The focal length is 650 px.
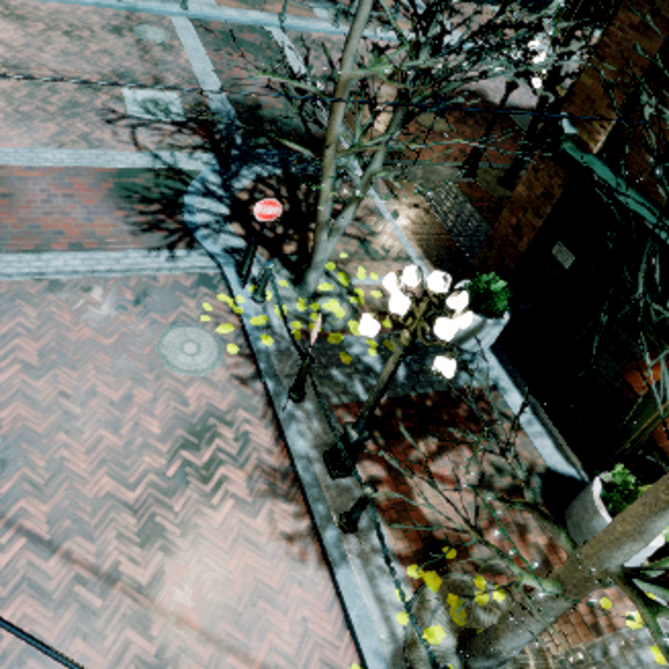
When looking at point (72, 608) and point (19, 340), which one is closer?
point (72, 608)

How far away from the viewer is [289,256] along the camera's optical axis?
1225 centimetres

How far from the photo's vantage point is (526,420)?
11.4m

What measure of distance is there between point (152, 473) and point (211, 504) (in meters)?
0.86

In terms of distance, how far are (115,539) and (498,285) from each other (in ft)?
23.4

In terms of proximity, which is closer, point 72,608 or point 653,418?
point 72,608

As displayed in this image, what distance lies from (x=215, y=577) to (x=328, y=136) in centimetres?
581

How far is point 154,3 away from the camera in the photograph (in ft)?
60.0

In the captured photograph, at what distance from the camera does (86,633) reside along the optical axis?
24.4 feet

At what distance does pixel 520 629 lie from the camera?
7.53 metres

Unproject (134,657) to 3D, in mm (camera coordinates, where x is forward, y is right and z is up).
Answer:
(7450, -2148, -3293)

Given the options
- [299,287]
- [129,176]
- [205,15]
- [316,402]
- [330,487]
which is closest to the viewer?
[330,487]

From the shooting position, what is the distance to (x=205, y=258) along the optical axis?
1172 centimetres

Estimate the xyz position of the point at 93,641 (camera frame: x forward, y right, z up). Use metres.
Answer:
(7.41, -2.58, -3.14)

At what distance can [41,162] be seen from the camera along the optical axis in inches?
475

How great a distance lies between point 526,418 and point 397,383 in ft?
7.24

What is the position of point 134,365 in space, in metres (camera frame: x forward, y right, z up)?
(9.76, -3.01, -0.40)

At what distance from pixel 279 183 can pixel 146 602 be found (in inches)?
349

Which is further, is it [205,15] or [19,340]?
[205,15]

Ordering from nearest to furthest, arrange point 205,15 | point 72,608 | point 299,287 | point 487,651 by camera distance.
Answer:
point 72,608 < point 487,651 < point 299,287 < point 205,15

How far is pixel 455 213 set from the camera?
15.1 metres

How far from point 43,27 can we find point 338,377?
41.5 ft

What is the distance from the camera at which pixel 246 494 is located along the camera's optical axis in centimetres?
906
